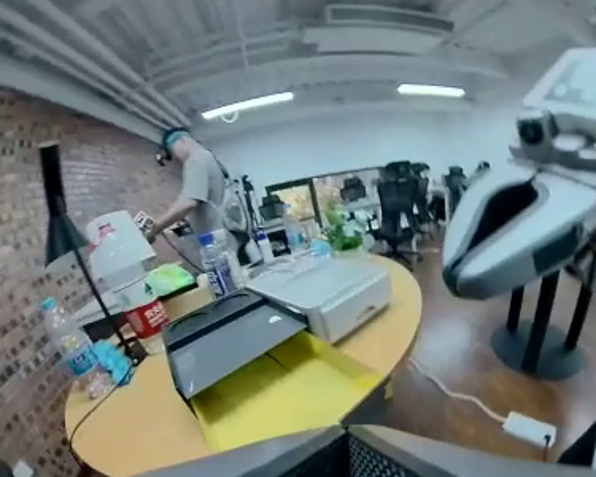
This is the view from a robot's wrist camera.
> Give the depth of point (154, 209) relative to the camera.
About 2.69m.
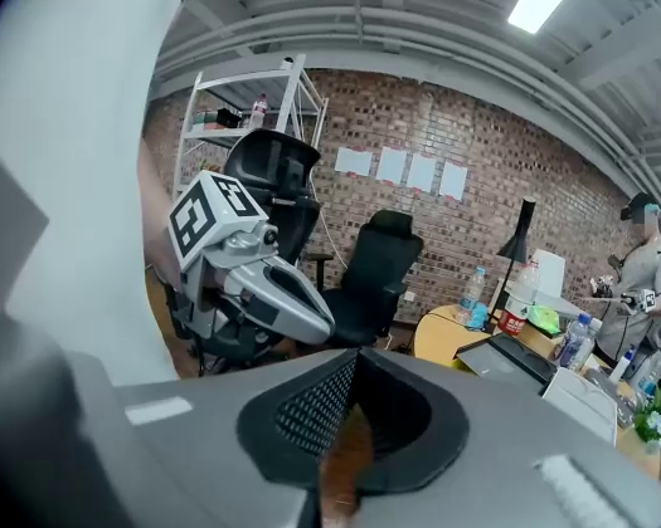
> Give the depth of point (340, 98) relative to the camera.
About 1.32m.
